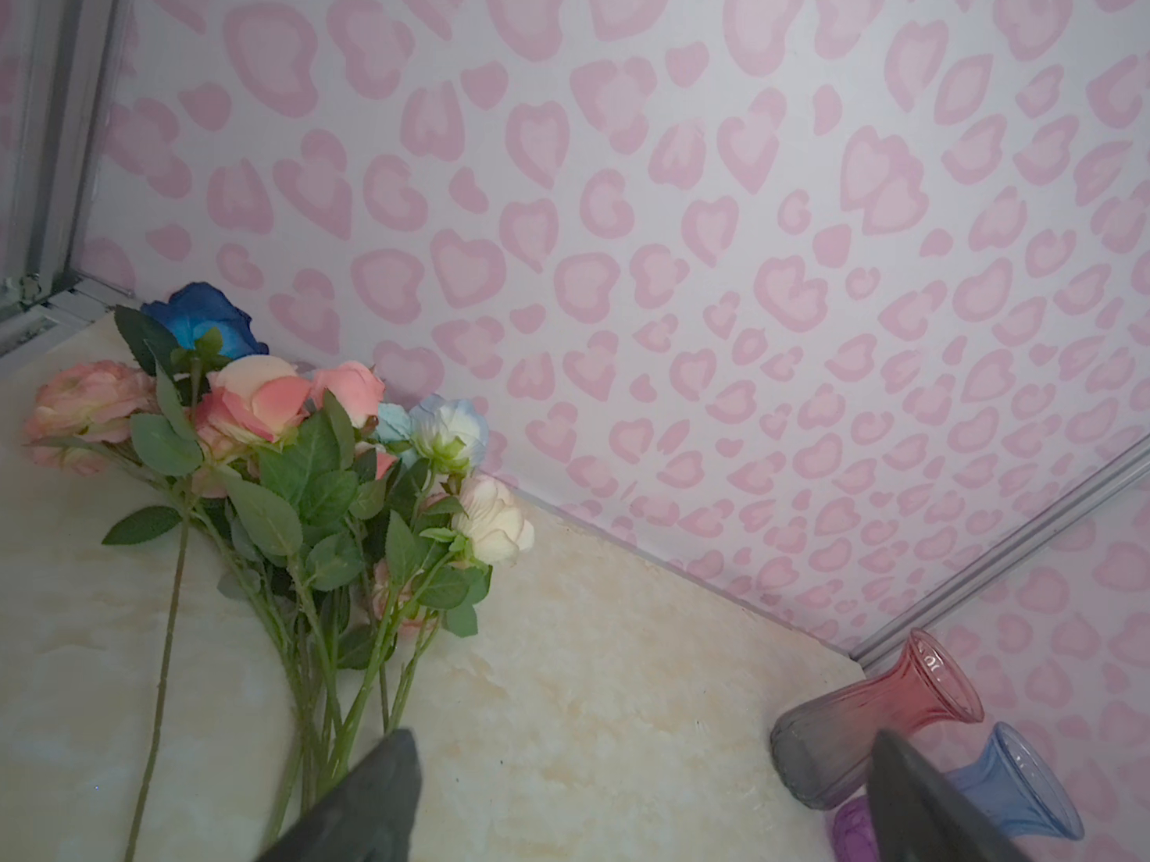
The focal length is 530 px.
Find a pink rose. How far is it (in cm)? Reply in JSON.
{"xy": [358, 390], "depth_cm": 42.1}
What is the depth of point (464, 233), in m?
0.510
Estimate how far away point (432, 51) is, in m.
0.431
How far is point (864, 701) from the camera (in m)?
0.572
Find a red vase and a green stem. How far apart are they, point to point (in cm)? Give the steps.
Red vase: pixel (822, 738), depth ≈ 58.7 cm
Green stem: pixel (134, 832), depth ≈ 26.6 cm
Offset in the image plane ≈ 47.6 cm
Depth offset = 58.7 − 26.6 = 32.1 cm
Total distance = √(offset in the image plane² + depth offset²) = √(47.6² + 32.1²) = 57.4 cm
